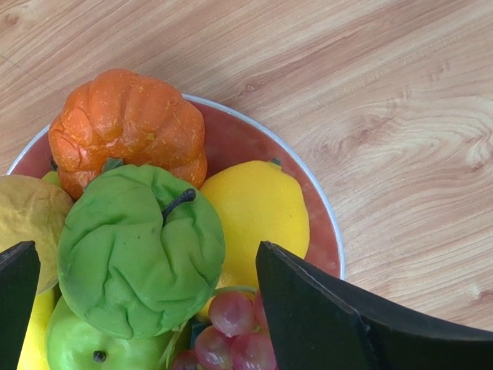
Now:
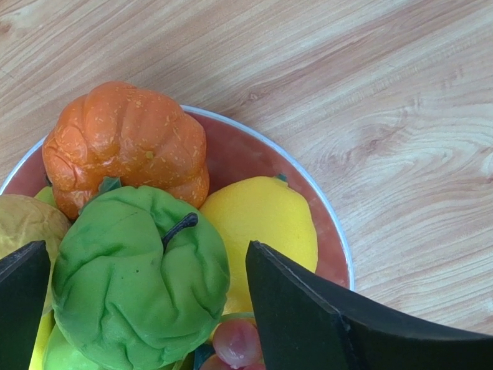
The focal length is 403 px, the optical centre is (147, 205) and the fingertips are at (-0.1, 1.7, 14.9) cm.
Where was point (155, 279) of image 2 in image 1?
[155, 246]
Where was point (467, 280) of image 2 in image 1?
[453, 265]
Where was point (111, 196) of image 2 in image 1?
[114, 173]
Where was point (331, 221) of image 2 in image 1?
[324, 207]
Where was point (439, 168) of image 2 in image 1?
[426, 157]
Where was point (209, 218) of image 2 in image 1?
[207, 197]
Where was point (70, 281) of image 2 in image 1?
[75, 248]
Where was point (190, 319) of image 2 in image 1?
[187, 284]
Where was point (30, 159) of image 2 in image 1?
[36, 145]
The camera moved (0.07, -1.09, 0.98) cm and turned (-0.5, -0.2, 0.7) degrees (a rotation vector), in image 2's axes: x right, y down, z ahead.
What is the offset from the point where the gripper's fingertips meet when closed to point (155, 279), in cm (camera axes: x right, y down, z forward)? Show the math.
Same point in image 1: (155, 246)
Lens distortion: small
With the camera's turn undone = (155, 246) rotated by (0.5, 0.2, -0.7) degrees = (157, 242)
Disparity in y = 242 - 279 = -37 px
Pixels from centre = 242 - 205 = 37 px
Depth = (focal length · move down - pixels from centre · move ahead) / disparity = (403 · (-1.09) - 37 · 0.98) / (-37) = (-439.27 - 36.26) / (-37) = -475.53 / (-37) = 12.9 cm
Right of the camera = (x - centre x) · depth / focal length = (155 - 147) · 12.9 / 403 = 0.3 cm
Down from the camera = (y - centre y) · depth / focal length = (279 - 205) · 12.9 / 403 = 2.4 cm
From the fingertips = (right, down, depth) - fingertips = (0.3, 2.4, 12.9) - (-0.1, 1.7, 14.9) = (0.4, 0.7, -2.0) cm
If I closed now, would that point be between the fingertips? maybe
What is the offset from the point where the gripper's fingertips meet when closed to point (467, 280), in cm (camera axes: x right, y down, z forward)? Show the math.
Same point in image 1: (453, 265)
Lens distortion: small
With the camera's turn undone = (453, 265) rotated by (0.5, 0.2, -0.7) degrees = (456, 258)
Disparity in y = 258 - 280 = -22 px
Pixels from centre = 258 - 205 = 53 px
Depth = (focal length · move down - pixels from centre · move ahead) / disparity = (403 · (-1.09) - 53 · 0.98) / (-22) = (-439.27 - 51.94) / (-22) = -491.21 / (-22) = 22.3 cm
Right of the camera ≈ 18.0 cm
Down from the camera ≈ 4.2 cm
From the fingertips = (right, down, depth) - fingertips = (18.0, 4.2, 22.3) - (-0.1, 1.7, 14.9) = (18.1, 2.5, 7.4) cm
If I closed now, would that point be between the fingertips? no
